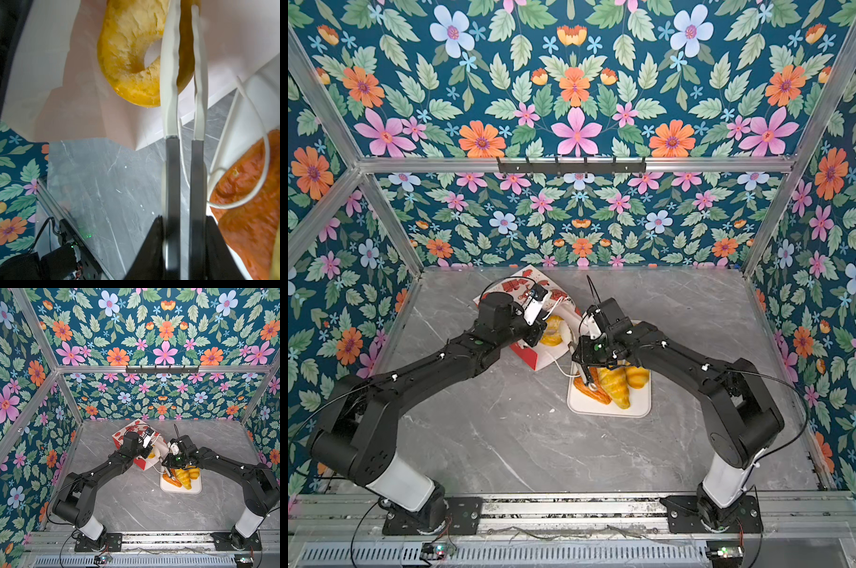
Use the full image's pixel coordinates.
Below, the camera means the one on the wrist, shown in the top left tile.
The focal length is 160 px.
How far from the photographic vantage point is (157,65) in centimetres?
12.3

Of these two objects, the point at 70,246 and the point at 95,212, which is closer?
the point at 95,212

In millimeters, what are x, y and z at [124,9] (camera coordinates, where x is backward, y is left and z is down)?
(-124, 11, -93)

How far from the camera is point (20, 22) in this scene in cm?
9.1

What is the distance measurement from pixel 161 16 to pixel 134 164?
215 mm

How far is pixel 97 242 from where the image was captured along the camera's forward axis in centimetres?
40.1

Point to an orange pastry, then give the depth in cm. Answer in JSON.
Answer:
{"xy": [263, 193], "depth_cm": 10.6}

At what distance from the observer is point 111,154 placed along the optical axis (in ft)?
1.110

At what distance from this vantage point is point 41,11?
0.305ft

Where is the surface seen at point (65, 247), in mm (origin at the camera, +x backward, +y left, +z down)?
(-444, 169, 241)

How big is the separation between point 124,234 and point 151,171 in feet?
0.465

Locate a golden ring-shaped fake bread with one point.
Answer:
(127,55)

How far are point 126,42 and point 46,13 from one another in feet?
0.176

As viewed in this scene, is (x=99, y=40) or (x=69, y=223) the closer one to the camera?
(x=99, y=40)

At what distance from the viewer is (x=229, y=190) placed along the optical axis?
5.48 inches

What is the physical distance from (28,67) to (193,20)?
0.101 m

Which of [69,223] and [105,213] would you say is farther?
[69,223]

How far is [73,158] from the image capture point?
1.535ft

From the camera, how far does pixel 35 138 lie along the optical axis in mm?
144
